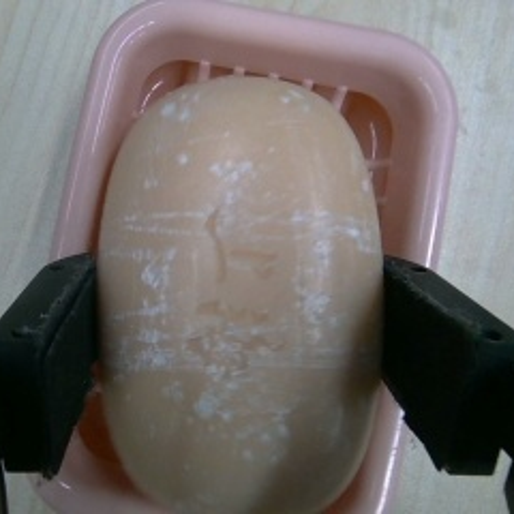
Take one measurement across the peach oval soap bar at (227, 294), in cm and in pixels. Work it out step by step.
Actual size ~ 5.0 cm
Edge pixels: (99, 294), (380, 294)
Apparent size = 380 - 99 = 281 px
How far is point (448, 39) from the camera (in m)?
0.138
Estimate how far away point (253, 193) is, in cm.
7.7
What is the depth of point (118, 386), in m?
0.081
